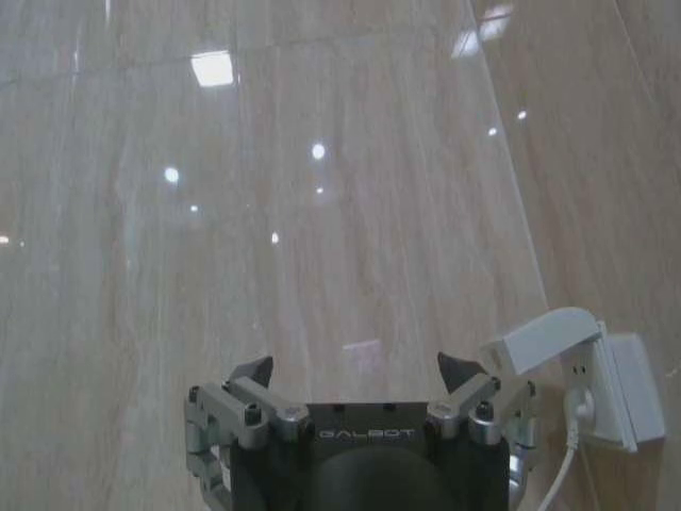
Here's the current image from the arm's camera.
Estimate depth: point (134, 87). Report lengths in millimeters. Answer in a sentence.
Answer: That's 549 millimetres.
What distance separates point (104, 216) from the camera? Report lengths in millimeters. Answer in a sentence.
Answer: It's roughly 478 millimetres from the lens.
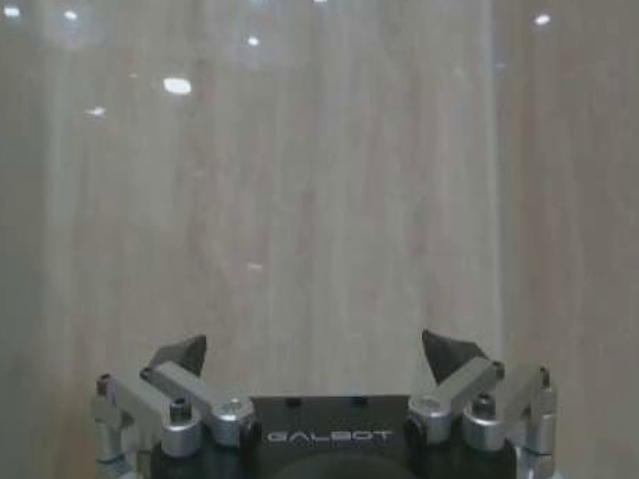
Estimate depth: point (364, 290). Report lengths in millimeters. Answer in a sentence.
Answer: That's 613 millimetres.
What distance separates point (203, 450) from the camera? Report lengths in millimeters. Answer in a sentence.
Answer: It's roughly 119 millimetres from the lens.
